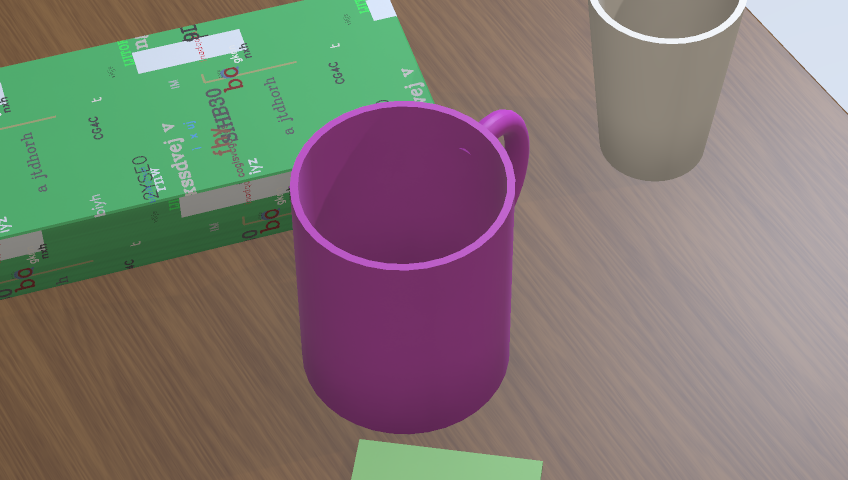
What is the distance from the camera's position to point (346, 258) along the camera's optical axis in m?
0.870

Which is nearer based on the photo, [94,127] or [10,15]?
[94,127]

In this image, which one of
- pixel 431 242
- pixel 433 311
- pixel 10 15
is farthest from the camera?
pixel 10 15

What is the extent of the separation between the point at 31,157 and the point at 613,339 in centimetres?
25.0

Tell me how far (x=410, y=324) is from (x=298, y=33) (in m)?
0.192

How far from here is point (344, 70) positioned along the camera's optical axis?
1018 millimetres

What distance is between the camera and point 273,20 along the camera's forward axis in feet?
3.404

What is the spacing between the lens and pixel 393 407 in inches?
36.63

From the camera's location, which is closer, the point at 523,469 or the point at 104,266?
the point at 523,469

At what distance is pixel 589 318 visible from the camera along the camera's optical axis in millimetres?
980

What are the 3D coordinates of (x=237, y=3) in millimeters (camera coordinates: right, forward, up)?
(-85, 1099, 108)

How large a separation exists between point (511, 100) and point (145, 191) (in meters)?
0.178

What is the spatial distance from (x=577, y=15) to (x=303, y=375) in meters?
0.235

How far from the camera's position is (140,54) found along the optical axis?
1.025m

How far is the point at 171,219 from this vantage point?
982 mm

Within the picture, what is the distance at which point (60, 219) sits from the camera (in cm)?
96.6

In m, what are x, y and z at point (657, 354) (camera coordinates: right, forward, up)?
(0.094, 0.968, -0.046)
